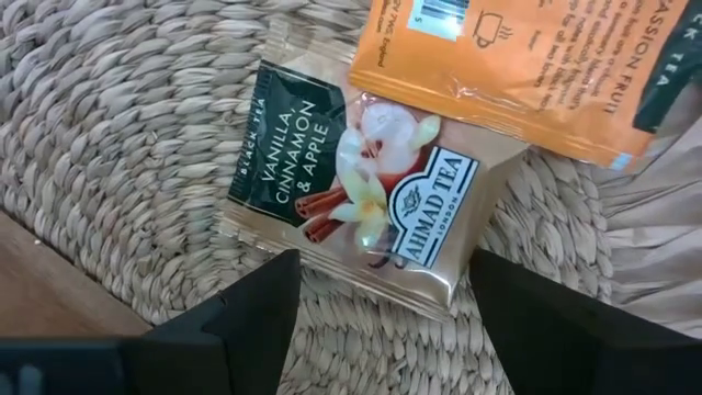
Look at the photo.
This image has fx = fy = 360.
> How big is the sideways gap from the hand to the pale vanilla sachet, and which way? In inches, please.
left by 0.2 inches
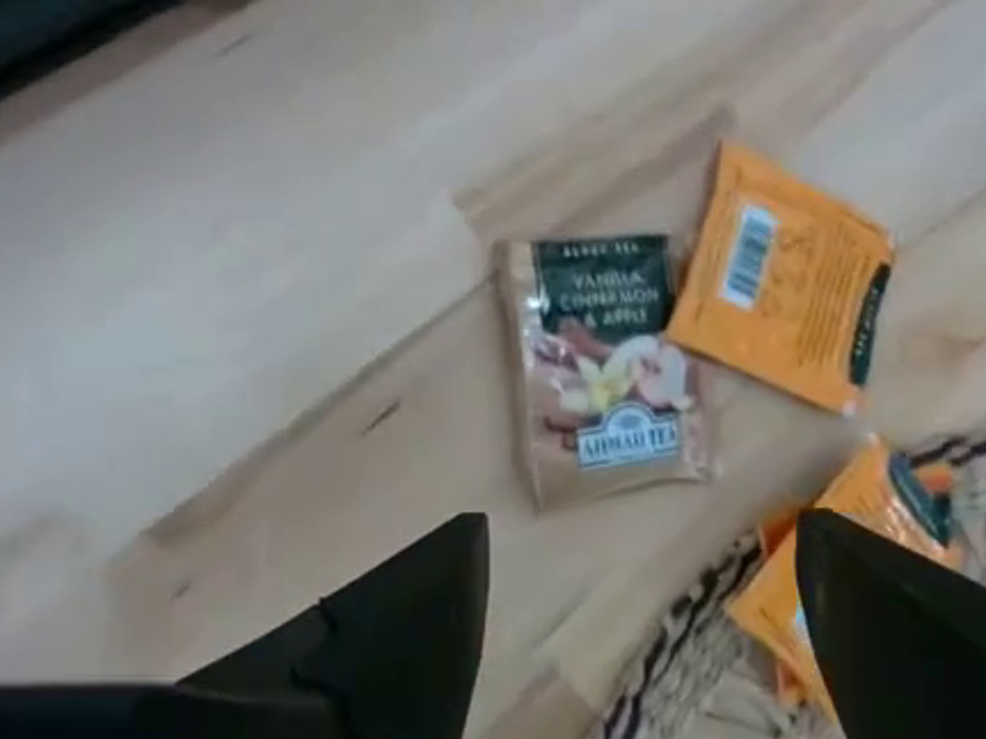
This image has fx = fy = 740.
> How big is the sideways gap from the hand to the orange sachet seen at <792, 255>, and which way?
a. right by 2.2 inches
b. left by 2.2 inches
a
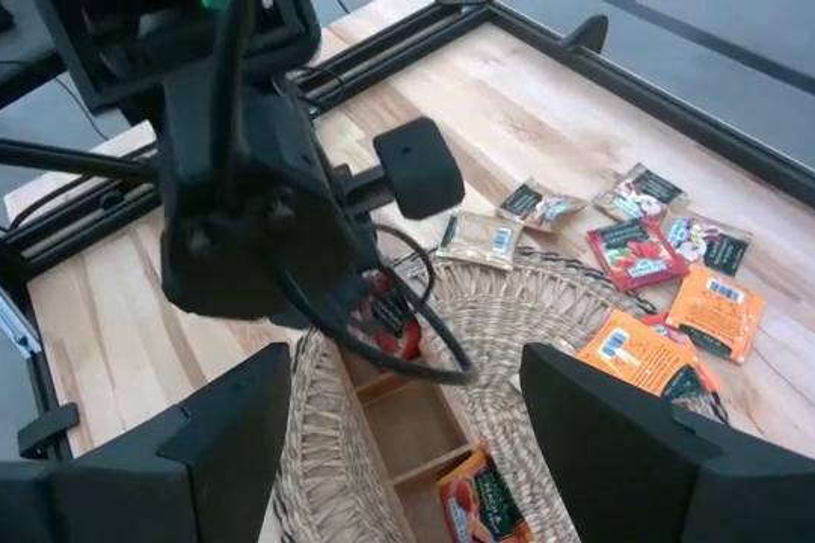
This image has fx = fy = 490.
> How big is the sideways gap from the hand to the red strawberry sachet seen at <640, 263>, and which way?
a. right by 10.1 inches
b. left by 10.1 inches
a
